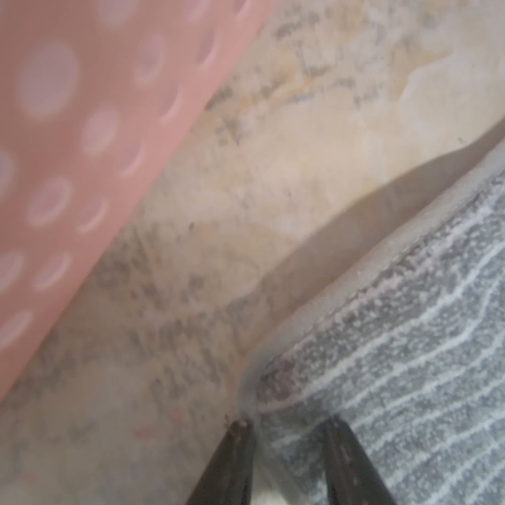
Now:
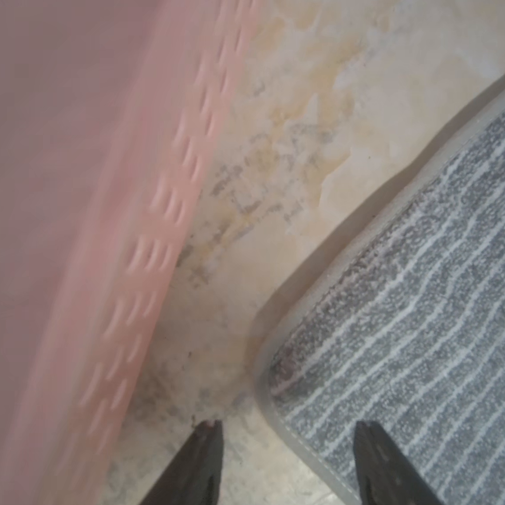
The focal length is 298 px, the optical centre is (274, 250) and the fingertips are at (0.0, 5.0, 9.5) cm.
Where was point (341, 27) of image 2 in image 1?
out of view
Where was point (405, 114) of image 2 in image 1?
out of view
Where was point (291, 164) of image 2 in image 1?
[380, 37]
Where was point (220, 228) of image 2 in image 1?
[273, 81]
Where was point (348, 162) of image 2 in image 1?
[447, 61]
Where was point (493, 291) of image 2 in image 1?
out of view
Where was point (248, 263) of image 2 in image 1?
[294, 139]
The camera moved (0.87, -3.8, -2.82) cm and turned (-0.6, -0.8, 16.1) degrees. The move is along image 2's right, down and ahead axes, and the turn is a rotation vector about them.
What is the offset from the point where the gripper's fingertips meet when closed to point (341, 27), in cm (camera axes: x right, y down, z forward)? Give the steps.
Match in image 1: out of view, so can't triangulate
Depth ≈ 12.4 cm
Right of the camera ≈ 2.8 cm
Down from the camera ≈ -8.7 cm
From the fingertips = (right, down, depth) − fingertips = (2.8, -8.7, 12.4) − (0.0, 5.0, 9.5) = (2.8, -13.7, 2.9) cm
If I closed now, would that point be between the fingertips? no
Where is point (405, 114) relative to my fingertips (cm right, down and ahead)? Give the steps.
Match in image 1: out of view, so can't triangulate
Depth ≈ 12.7 cm
Right of the camera ≈ 5.6 cm
Down from the camera ≈ -5.4 cm
From the fingertips = (right, down, depth) − fingertips = (5.6, -5.4, 12.7) − (0.0, 5.0, 9.5) = (5.6, -10.4, 3.2) cm
If I closed now, would that point be between the fingertips? no
